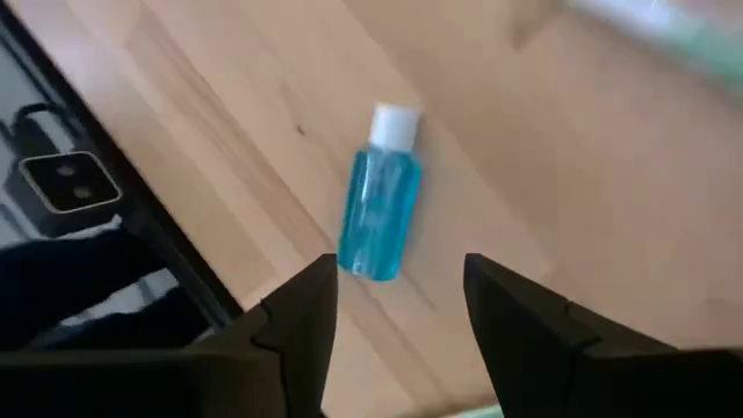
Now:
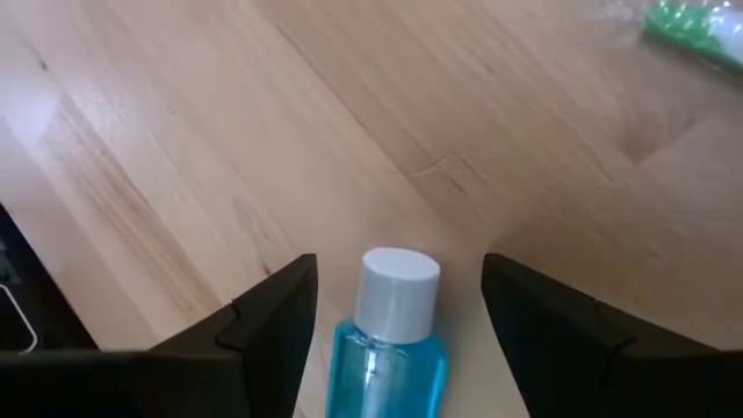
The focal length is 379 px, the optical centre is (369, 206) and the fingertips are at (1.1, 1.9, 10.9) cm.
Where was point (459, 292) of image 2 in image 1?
[430, 133]
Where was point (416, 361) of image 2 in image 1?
[403, 170]
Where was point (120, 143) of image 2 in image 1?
[191, 45]
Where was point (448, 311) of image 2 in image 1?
[424, 149]
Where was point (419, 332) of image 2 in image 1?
[405, 146]
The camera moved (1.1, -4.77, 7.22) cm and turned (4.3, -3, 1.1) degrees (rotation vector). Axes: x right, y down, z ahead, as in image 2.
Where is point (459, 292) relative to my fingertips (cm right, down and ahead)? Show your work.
Same point in image 1: (430, 133)
Lens distortion: small
Corrected for the turn = (430, 133) rotated by (-4.3, 3, -1.1) degrees = (449, 160)
Parallax in y = 160 - 292 = -132 px
Pixels from centre = 160 - 206 = -46 px
Depth = (focal length * move down - pixels from centre * move ahead) / parallax = (379 * (-4.77) - (-46) * 7.22) / (-132) = (-1807.83 - (-332.12)) / (-132) = -1475.71 / (-132) = 11.2 cm
Right of the camera = (x - centre x) * depth / focal length = (459 - 369) * 11.2 / 379 = 2.7 cm
Down from the camera = (y - centre y) * depth / focal length = (292 - 206) * 11.2 / 379 = 2.5 cm
Offset = (right, down, depth) - fingertips = (2.7, 2.5, 11.2) - (1.1, 1.9, 10.9) = (1.6, 0.6, 0.3) cm
Is that point where the fingertips would close? yes
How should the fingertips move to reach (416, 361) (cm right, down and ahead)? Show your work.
Same point in image 1: (403, 170)
Lens distortion: small
Corrected for the turn = (403, 170) rotated by (-4.3, 3, -1.1) degrees = (423, 198)
Parallax in y = 198 - 361 = -163 px
Pixels from centre = 198 - 206 = -8 px
Depth = (focal length * move down - pixels from centre * move ahead) / parallax = (379 * (-4.77) - (-8) * 7.22) / (-163) = (-1807.83 - (-57.76)) / (-163) = -1750.07 / (-163) = 10.7 cm
Right of the camera = (x - centre x) * depth / focal length = (416 - 369) * 10.7 / 379 = 1.3 cm
Down from the camera = (y - centre y) * depth / focal length = (361 - 206) * 10.7 / 379 = 4.4 cm
Offset = (right, down, depth) - fingertips = (1.3, 4.4, 10.7) - (1.1, 1.9, 10.9) = (0.2, 2.5, -0.2) cm
Is that point where the fingertips would close? no
